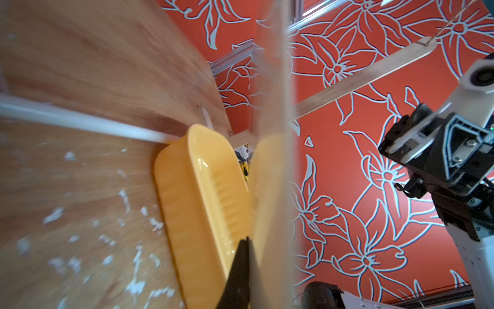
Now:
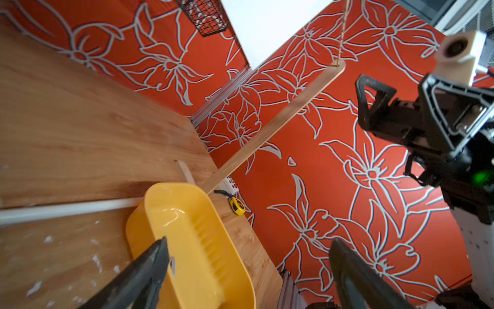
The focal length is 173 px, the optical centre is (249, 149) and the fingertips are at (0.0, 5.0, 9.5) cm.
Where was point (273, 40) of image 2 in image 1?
out of view
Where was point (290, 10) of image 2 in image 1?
out of view
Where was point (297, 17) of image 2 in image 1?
out of view
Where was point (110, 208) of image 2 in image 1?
[138, 138]
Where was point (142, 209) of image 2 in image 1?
[182, 149]
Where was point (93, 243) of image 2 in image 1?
[119, 175]
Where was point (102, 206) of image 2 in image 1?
[130, 132]
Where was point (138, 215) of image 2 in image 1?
[174, 155]
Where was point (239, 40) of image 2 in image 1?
out of view
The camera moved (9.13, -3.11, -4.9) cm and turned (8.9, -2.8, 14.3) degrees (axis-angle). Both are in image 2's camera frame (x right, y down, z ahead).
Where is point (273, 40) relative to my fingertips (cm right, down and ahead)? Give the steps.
Match in image 1: out of view, so can't triangulate
Depth: about 19.3 cm
Right of the camera: about 2.6 cm
Down from the camera: about -11.3 cm
From the fingertips = (right, down, depth) - fingertips = (2.6, -11.3, 19.3) - (0.0, 5.0, 9.5) = (2.6, -16.3, 9.8) cm
Is that point where the fingertips would close? no
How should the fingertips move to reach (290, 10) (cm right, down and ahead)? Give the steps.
Match in image 1: out of view, so can't triangulate
Depth: about 17.4 cm
Right of the camera: about 4.0 cm
Down from the camera: about -13.1 cm
From the fingertips = (right, down, depth) - fingertips = (4.0, -13.1, 17.4) - (0.0, 5.0, 9.5) = (4.0, -18.1, 7.9) cm
Is that point where the fingertips would close? no
